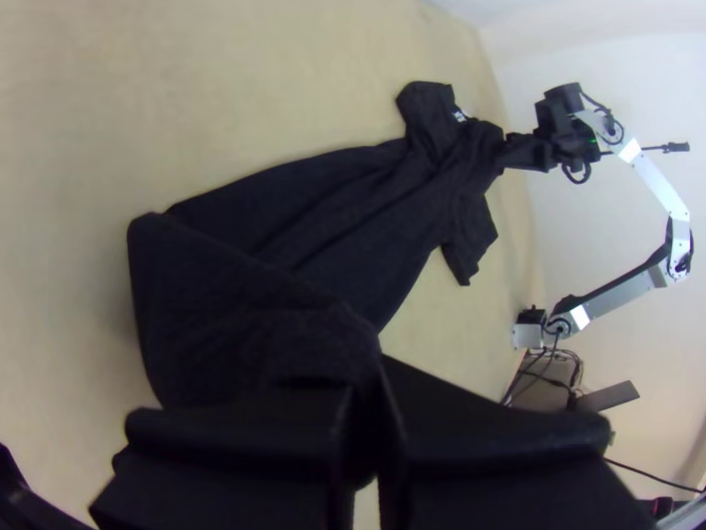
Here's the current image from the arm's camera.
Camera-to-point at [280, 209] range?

around 25.4 centimetres

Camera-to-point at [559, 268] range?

around 169.8 centimetres

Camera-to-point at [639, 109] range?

around 120.7 centimetres

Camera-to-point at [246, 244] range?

around 23.1 centimetres

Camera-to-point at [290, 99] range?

around 27.0 centimetres

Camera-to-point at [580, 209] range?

around 147.5 centimetres

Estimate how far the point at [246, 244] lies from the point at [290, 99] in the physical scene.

around 13.5 centimetres

